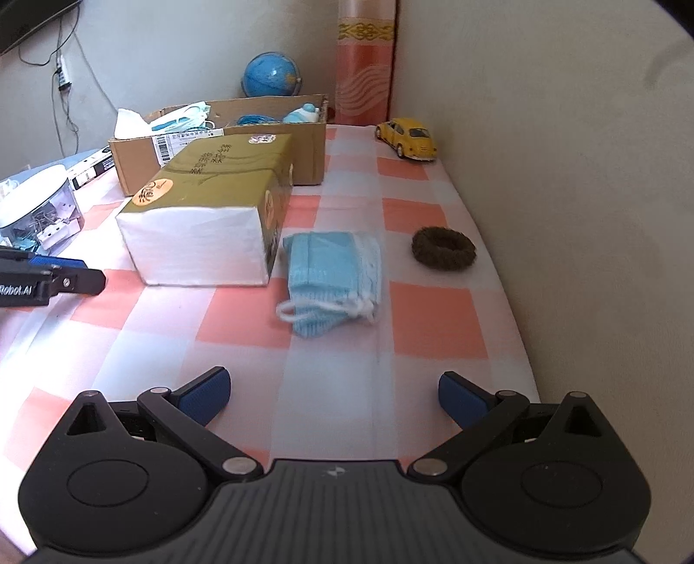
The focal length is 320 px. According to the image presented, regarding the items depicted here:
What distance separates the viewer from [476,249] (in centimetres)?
23.8

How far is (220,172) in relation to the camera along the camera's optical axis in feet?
0.613

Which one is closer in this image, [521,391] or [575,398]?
[575,398]

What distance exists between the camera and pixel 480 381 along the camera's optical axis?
155 mm

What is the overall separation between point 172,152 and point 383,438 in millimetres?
297

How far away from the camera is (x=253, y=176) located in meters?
0.183

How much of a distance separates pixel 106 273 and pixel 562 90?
34.4 cm

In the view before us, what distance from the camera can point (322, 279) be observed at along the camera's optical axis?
157 millimetres

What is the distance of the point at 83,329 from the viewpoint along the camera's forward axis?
6.63 inches

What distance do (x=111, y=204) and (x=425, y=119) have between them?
0.456 metres

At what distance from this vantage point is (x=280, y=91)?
929 millimetres

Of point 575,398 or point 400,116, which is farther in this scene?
point 400,116

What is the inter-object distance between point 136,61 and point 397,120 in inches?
52.32

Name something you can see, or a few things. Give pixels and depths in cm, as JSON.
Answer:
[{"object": "wall", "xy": [564, 217], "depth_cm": 14.7}, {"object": "brown scrunchie", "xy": [443, 248], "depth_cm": 22.6}, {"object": "globe", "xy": [271, 76], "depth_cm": 87.6}, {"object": "yellow toy car", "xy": [408, 139], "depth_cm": 35.2}]

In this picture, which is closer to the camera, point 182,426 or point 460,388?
point 182,426

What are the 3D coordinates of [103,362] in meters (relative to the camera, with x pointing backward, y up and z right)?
(-0.154, -0.039, -0.139)

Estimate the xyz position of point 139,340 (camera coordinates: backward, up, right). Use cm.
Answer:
(-16.7, -2.6, -11.8)

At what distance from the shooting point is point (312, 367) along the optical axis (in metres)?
0.160
